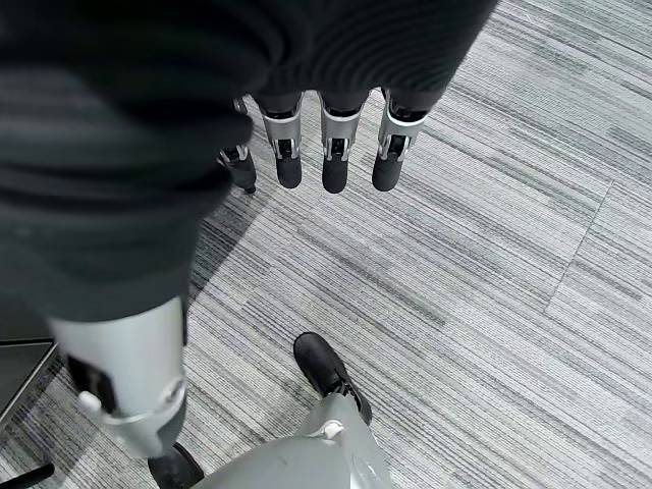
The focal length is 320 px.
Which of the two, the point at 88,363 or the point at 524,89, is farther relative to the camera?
the point at 524,89

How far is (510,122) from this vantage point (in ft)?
2.126

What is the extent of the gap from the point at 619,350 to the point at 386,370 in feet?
1.256

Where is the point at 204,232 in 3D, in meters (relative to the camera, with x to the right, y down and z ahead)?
(-0.218, -0.055, 0.659)

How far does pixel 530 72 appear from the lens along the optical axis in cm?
67.1

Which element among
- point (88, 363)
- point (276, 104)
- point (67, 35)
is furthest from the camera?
point (276, 104)

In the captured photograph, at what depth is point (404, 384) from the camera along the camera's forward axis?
1.799 feet

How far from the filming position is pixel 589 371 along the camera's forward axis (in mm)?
527

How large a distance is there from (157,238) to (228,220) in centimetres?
61.8

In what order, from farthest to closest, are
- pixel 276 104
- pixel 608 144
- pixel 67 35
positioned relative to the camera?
pixel 608 144 → pixel 276 104 → pixel 67 35

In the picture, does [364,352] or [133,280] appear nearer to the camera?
[133,280]

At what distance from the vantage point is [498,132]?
64.5cm

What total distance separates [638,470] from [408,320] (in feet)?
1.356

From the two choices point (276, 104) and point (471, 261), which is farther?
point (471, 261)

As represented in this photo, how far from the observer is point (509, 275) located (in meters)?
0.575

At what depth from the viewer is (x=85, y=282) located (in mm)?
61

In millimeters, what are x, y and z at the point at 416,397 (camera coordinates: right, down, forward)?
(176, 231, 542)

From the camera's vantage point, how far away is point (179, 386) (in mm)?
91

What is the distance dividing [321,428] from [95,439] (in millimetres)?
528

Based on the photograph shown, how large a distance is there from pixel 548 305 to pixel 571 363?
0.098 metres

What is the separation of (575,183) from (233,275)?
2.199 ft

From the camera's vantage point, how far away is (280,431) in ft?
1.817

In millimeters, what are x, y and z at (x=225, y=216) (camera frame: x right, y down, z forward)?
(-176, -90, 666)
